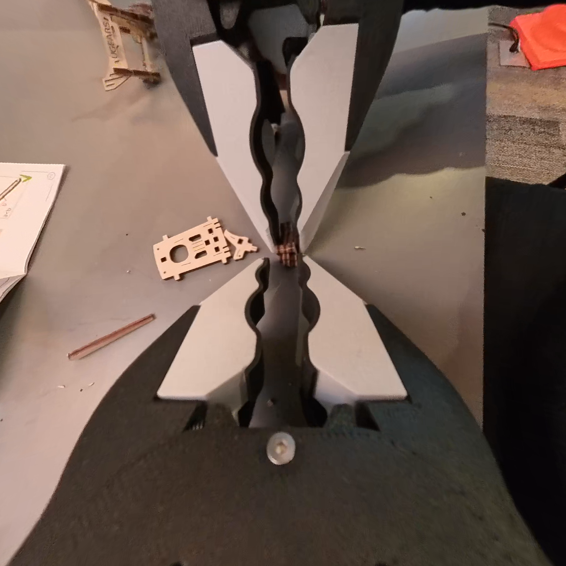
is the spot at (554,420) further away than 20 cm from cam
(Y/N)
Answer: N
Tell me the distance between the spot at (409,169) and the spot at (551,475). Answer in cm. Number only.
Answer: 18.5
Depth of the spot at (409,169) from the viewer? Answer in cm. Number only.
Answer: 17.2
How far does the camera sit from the spot at (516,483)? Answer in cm. Number only.
Answer: 11.7
Please tell me the depth of the spot at (268,336) as seen from the camera. Answer in cm. Number only.
Answer: 14.7
depth from camera for the spot at (315,418)
Answer in cm. Number only.
Answer: 13.5
Where along the depth axis is the spot at (259,89), counting from the camera? Answer in cm. Number only.
Answer: 9.9
